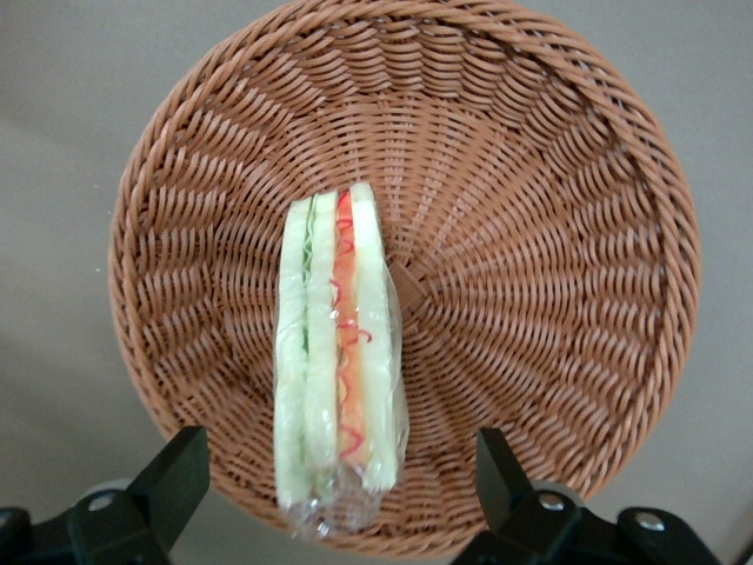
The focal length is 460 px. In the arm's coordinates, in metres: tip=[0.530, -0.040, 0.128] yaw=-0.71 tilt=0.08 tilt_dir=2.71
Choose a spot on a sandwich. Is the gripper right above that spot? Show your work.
Sandwich: pixel (335, 352)
Going straight down, the gripper lands at: (349, 422)
Error right in the picture ≈ -0.007 m
Error up in the picture ≈ 0.023 m
Picture right, in the arm's axes = (cos(yaw), sin(yaw)) = (cos(-0.71), sin(-0.71)) = (0.758, -0.652)
Picture up, in the arm's axes = (-sin(yaw), cos(yaw)) = (0.652, 0.758)
Move = error right × picture right + error up × picture up = -0.007 × (0.758, -0.652) + 0.023 × (0.652, 0.758) = (0.010, 0.022) m
Goal = tip + move = (0.530, -0.040) + (0.010, 0.022) = (0.540, -0.018) m
Distance to move = √(0.010² + 0.022²) = 0.024 m
Lined up (within 0.02 m)? 0.024 ≥ 0.02, so no
